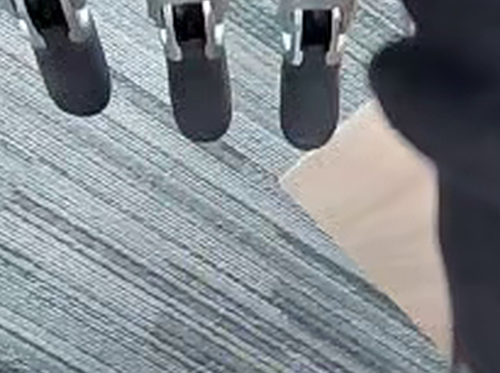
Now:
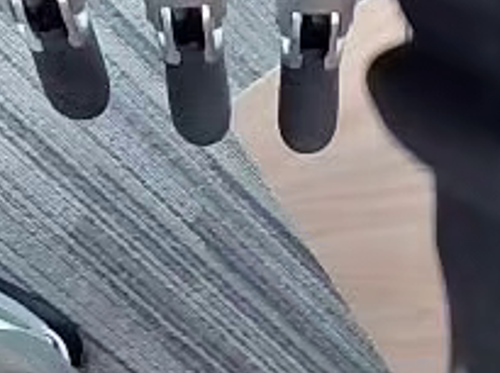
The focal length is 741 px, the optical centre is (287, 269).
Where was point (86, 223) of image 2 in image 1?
[166, 318]
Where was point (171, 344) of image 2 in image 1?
out of view
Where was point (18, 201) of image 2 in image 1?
[97, 310]
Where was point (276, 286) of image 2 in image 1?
[368, 344]
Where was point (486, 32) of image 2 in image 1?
on the gripper
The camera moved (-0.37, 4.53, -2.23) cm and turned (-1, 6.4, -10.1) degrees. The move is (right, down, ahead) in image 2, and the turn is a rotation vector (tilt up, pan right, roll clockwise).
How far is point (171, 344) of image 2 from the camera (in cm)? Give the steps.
Match in image 1: out of view, so can't triangulate
Estimated depth ≈ 65.1 cm
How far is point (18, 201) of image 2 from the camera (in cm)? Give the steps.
Match in image 1: (97, 310)
Lens distortion: small
Corrected for the turn = (97, 310) rotated by (1, -6.4, 10.1) degrees = (3, 256)
Disparity in y = 256 − 201 = 55 px
Pixels from centre = 256 − 269 = -13 px
Depth = (focal length × move down − pixels from centre × move ahead) / disparity = (741 × 4.53 − (-13) × (-2.23)) / 55 = (3356.73 − 28.99) / 55 = 3327.74 / 55 = 60.5 cm
